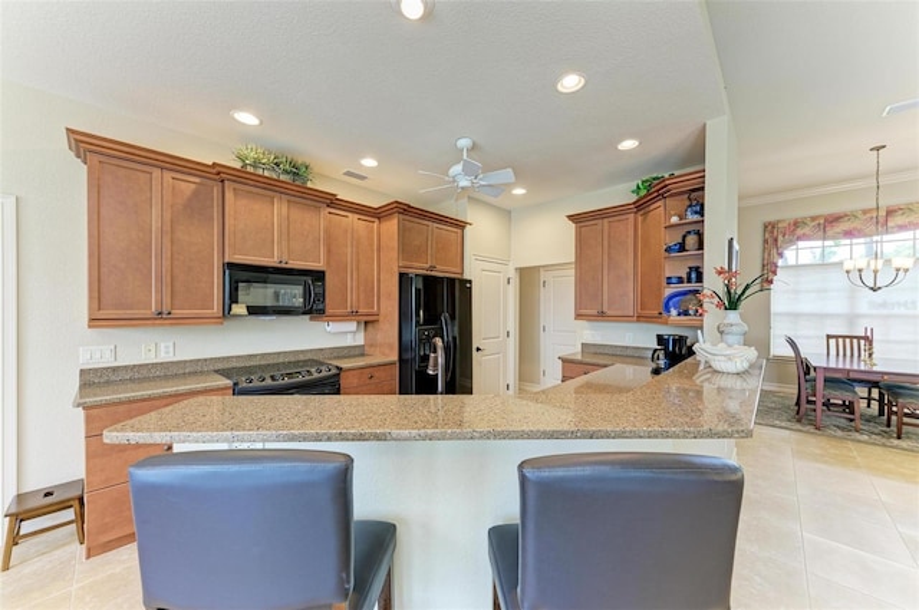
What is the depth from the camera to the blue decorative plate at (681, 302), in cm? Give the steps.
Opposite edges: (662, 303), (699, 303)
Physical size parallel to the image plane ≈ 34.8 cm
Size in pixels = 699 - 662 = 37 px
Focal length ≈ 350 px
Distance from the camera = focal length × physical size / size in pixels = 350 × 34.8 / 37 = 329.2 cm
